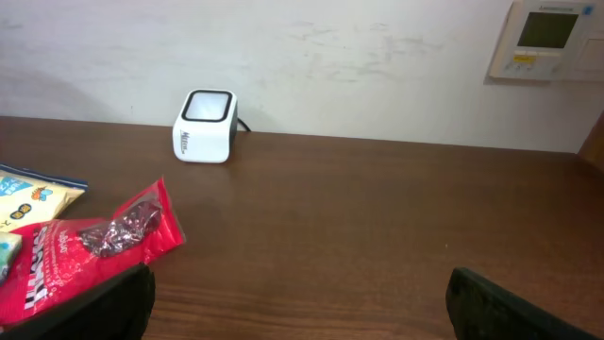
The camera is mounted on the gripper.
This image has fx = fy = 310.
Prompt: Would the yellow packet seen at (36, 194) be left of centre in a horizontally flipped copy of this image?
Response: No.

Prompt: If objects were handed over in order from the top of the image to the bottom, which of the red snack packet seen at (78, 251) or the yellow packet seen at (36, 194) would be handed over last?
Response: The red snack packet.

